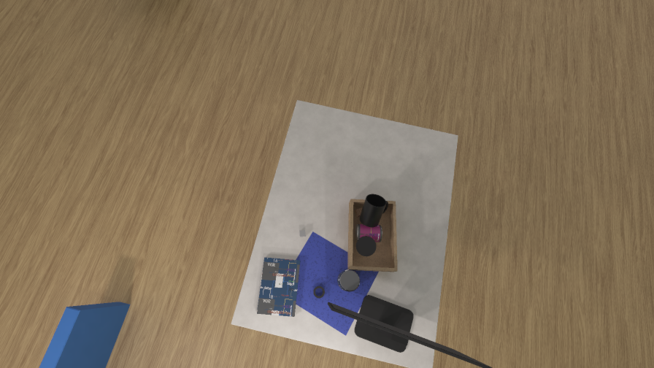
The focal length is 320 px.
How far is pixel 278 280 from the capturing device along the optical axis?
1330mm

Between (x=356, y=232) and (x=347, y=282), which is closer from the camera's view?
(x=347, y=282)

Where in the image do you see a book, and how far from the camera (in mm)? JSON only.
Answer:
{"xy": [279, 287], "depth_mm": 1321}

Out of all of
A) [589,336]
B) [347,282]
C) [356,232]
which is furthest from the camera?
[589,336]

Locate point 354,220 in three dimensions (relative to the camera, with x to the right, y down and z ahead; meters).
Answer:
(0.125, 0.168, 1.435)

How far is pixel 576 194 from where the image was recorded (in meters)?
2.324

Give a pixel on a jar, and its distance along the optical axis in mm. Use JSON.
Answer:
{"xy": [348, 280], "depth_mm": 1247}

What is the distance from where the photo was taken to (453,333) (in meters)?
2.009

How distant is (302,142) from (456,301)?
1470 mm

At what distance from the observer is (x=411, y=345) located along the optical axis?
4.240 feet

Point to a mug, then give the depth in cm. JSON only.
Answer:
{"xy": [371, 212], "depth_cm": 130.3}

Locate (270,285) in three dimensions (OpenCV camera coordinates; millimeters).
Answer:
(-237, 427, 1321)

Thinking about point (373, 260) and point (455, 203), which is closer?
point (373, 260)

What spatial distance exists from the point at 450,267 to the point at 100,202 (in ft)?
8.003

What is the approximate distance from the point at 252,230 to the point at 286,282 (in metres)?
0.899

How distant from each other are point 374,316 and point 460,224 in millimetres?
1205

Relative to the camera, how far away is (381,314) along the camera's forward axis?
1.314m

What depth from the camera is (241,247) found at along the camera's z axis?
83.39 inches

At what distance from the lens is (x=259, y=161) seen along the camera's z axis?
2.308 meters

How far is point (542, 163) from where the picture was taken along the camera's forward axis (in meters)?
2.390

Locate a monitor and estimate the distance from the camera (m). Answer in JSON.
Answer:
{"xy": [395, 319], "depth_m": 1.310}
